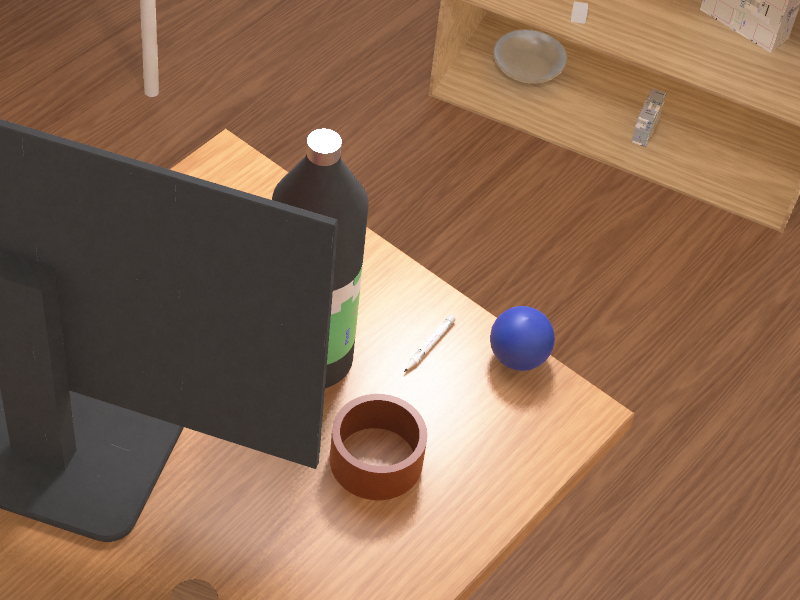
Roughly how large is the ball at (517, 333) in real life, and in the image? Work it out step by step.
Physical size ≈ 6.4 cm
Endpoints: (499, 315), (544, 360)
Size in the image = √((544 - 499)² + (360 - 315)²) = 64 px
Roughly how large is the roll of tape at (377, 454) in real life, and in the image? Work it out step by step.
Physical size ≈ 10.2 cm
Endpoints: (372, 499), (384, 394)
Size in the image = √((384 - 372)² + (499 - 394)²) = 106 px
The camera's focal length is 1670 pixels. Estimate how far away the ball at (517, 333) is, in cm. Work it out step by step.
Distance = focal length · physical size / size in the image = 1670 · 6.4 / 64 = 167.0 cm
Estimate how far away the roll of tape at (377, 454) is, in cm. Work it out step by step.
Distance = focal length · physical size / size in the image = 1670 · 10.2 / 106 = 160.7 cm
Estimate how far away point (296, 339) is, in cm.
135.6
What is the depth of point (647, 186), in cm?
315.8
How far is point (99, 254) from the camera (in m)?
1.354
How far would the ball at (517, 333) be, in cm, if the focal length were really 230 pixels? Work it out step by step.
Distance = focal length · physical size / size in the image = 230 · 6.4 / 64 = 23.0 cm
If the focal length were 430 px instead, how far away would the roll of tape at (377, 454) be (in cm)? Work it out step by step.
Distance = focal length · physical size / size in the image = 430 · 10.2 / 106 = 41.4 cm
